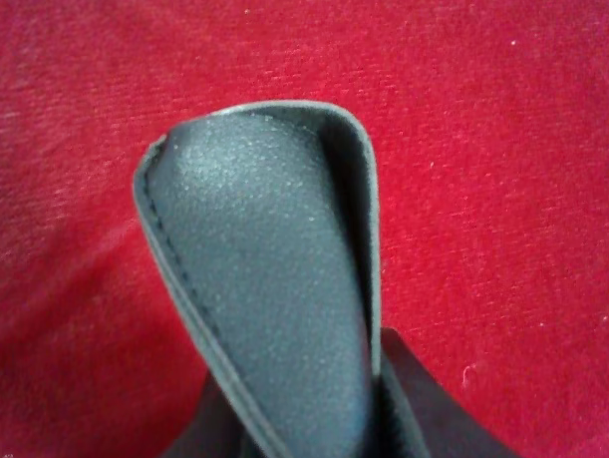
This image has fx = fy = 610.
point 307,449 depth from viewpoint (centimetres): 7.8
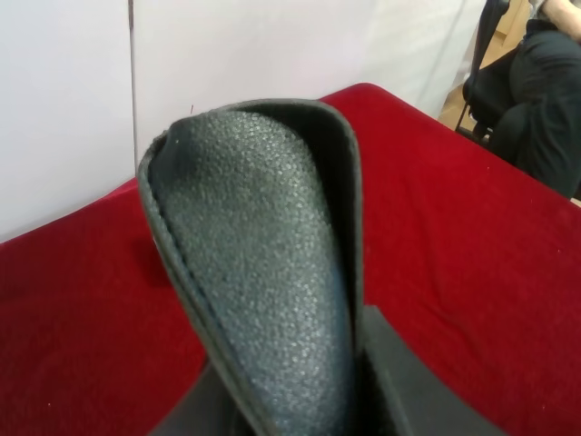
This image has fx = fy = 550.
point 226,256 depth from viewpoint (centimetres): 8.0
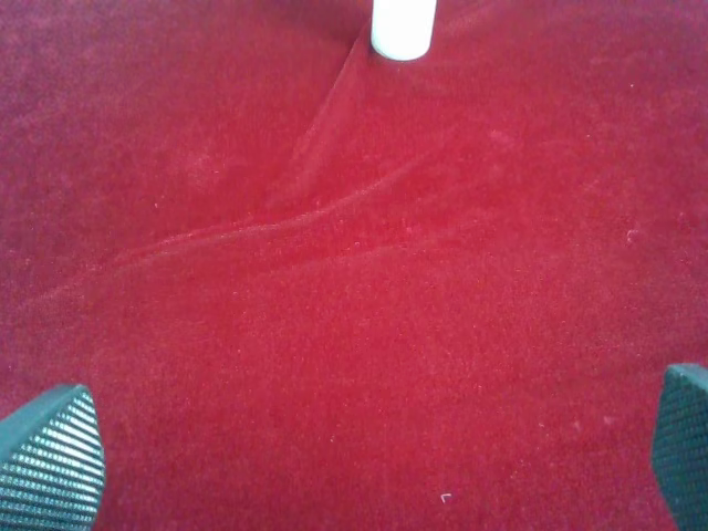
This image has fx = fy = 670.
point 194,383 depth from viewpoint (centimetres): 38.3
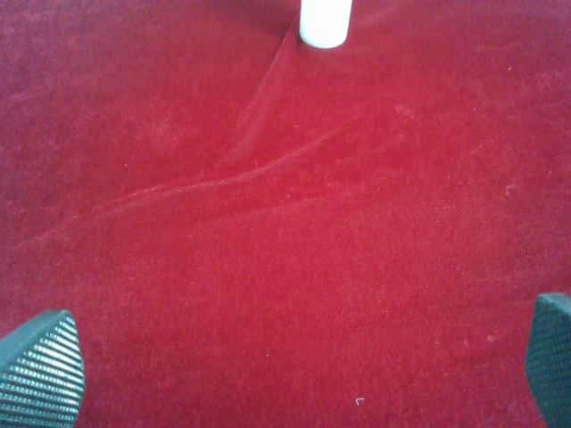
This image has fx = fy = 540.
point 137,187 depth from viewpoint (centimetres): 44.1
